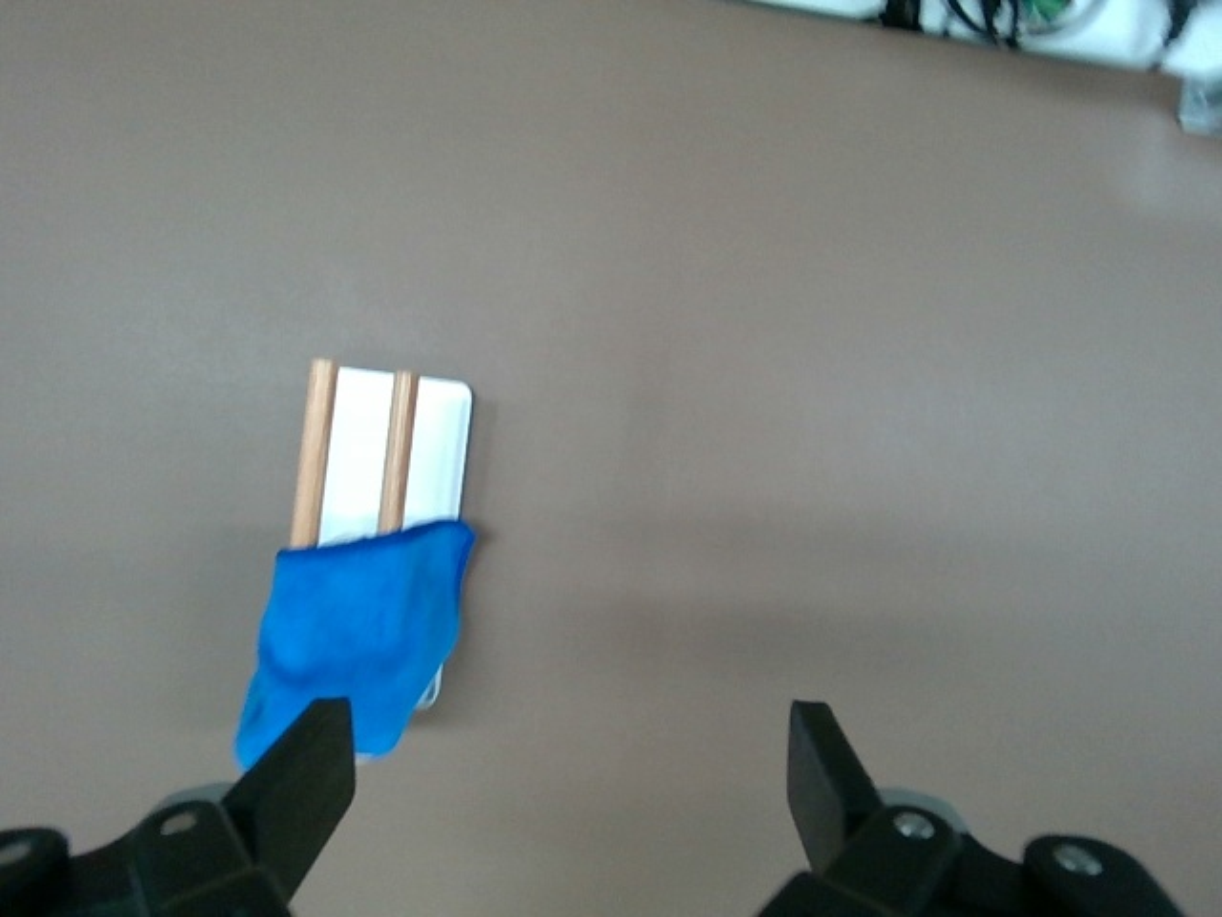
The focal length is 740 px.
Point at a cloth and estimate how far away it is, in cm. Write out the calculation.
Pixel: (358, 629)
Opposite edges: (261, 623), (442, 664)
Size in pixels = √((442 − 261)² + (664 − 623)²) = 186 px
Real size ≈ 12.3 cm
Distance from the camera = focal length × real size ÷ size in pixels = 740 × 12.3 ÷ 186 = 48.9 cm
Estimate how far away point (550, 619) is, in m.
0.56
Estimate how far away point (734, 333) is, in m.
0.57
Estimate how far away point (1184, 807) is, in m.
0.62
